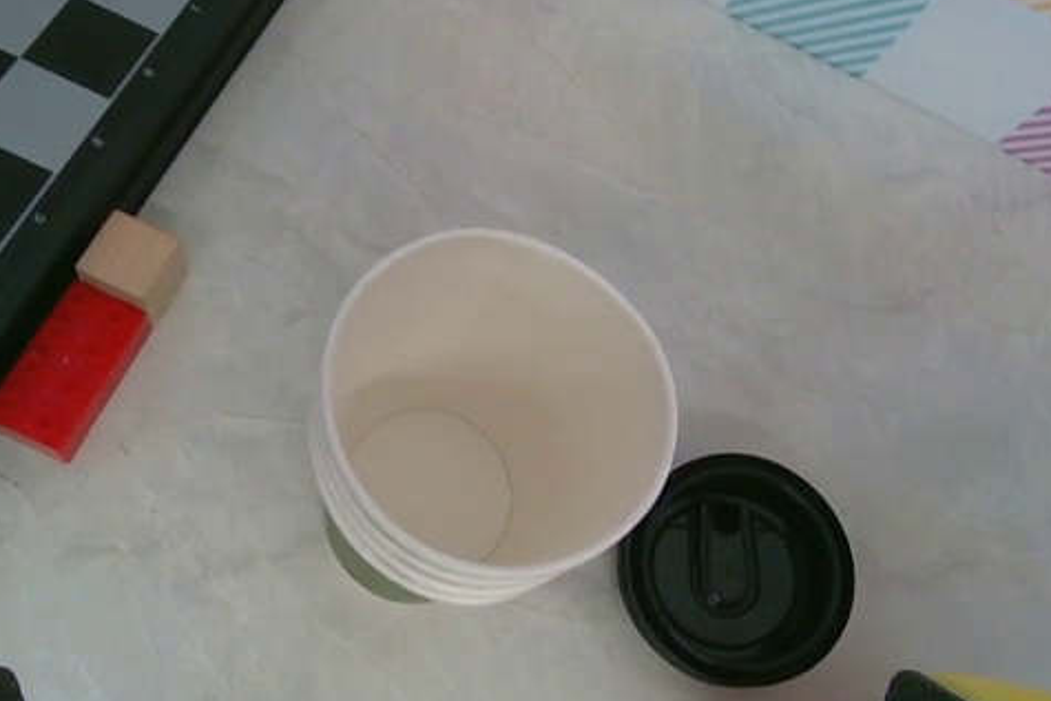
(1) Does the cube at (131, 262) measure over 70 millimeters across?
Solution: no
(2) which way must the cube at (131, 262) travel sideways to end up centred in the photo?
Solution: right
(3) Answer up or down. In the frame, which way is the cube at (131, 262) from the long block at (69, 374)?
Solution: up
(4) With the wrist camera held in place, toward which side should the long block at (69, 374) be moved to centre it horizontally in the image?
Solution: right
